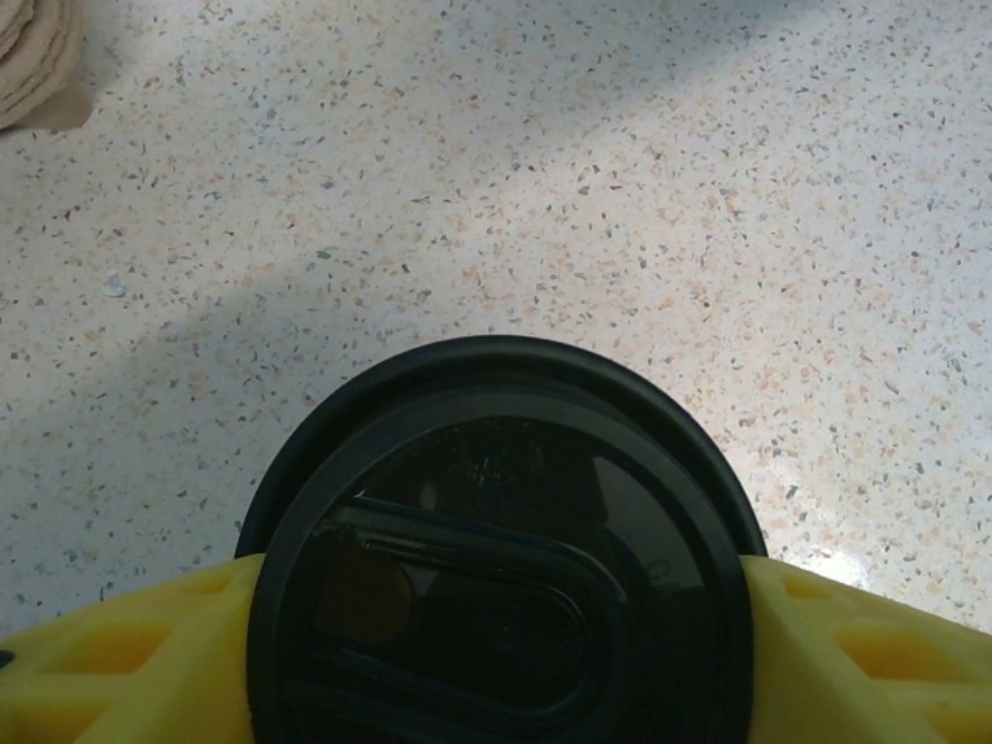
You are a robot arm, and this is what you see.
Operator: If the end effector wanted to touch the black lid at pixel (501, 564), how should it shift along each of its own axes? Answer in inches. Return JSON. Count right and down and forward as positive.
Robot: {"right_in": 0.0, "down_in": -0.5, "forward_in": -0.2}
